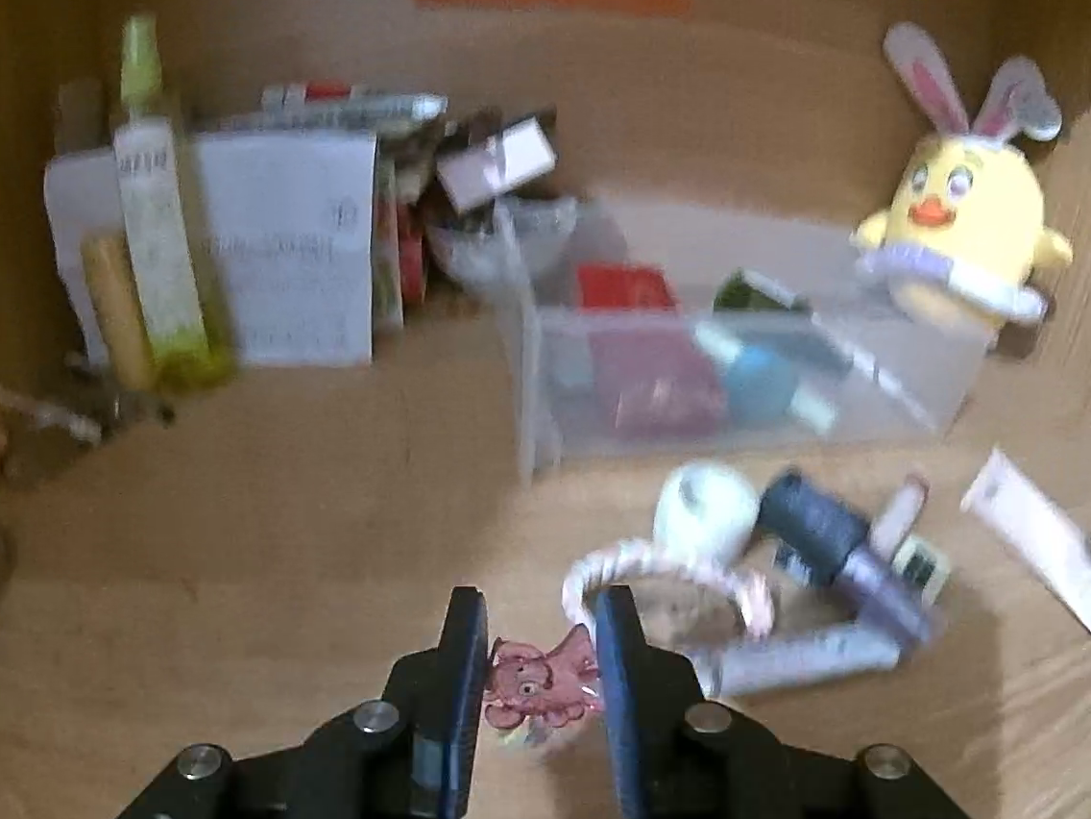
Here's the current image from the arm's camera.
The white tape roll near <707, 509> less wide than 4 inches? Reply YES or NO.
YES
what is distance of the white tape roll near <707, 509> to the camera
8.8 inches
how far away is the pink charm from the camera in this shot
4.7 inches
